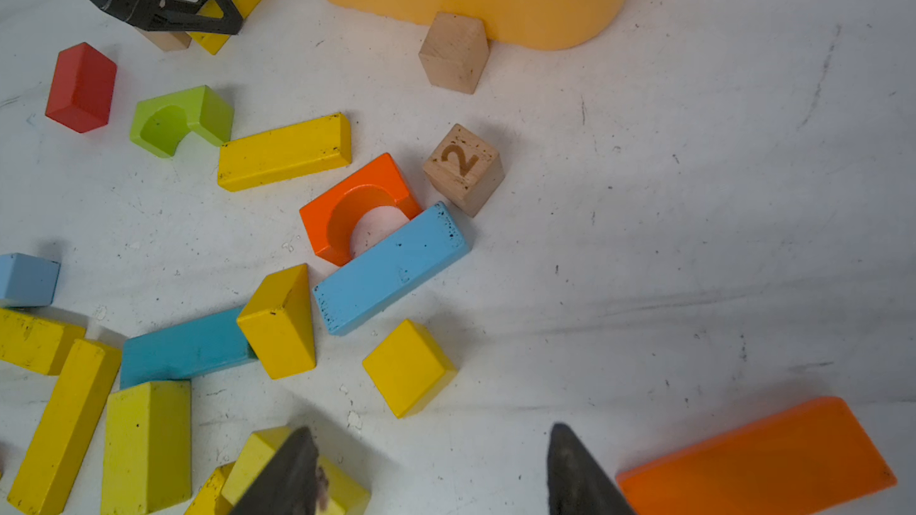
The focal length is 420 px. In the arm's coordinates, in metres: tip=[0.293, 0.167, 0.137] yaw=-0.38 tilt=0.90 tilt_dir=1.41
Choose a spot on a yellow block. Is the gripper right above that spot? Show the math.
Yellow block: pixel (56, 452)
Going straight down, the gripper lands at: (493, 425)
Error right in the picture ≈ -0.258 m
Error up in the picture ≈ -0.020 m
Picture right, in the arm's axes = (cos(yaw), sin(yaw)) = (cos(-0.38), sin(-0.38)) = (0.929, -0.371)
Picture up, in the arm's axes = (-sin(yaw), cos(yaw)) = (0.371, 0.929)
Move = error right × picture right + error up × picture up = -0.258 × (0.929, -0.371) + (-0.020) × (0.371, 0.929) = (-0.247, 0.077) m
New position = tip + move = (0.293, 0.167) + (-0.247, 0.077) = (0.046, 0.244) m
Length of the move = √((-0.247)² + 0.077²) = 0.259 m
Lined up (within 0.02 m)? 0.259 ≥ 0.02, so no
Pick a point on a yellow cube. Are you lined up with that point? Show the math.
Yellow cube: pixel (408, 368)
Going straight down, the gripper lands at: (493, 425)
Error right in the picture ≈ -0.035 m
Error up in the picture ≈ 0.022 m
Picture right, in the arm's axes = (cos(yaw), sin(yaw)) = (cos(-0.38), sin(-0.38)) = (0.929, -0.371)
Picture up, in the arm's axes = (-sin(yaw), cos(yaw)) = (0.371, 0.929)
Move = error right × picture right + error up × picture up = -0.035 × (0.929, -0.371) + 0.022 × (0.371, 0.929) = (-0.024, 0.033) m
New position = tip + move = (0.293, 0.167) + (-0.024, 0.033) = (0.269, 0.200) m
Length of the move = √((-0.024)² + 0.033²) = 0.041 m
Lined up (within 0.02 m)? 0.041 ≥ 0.02, so no
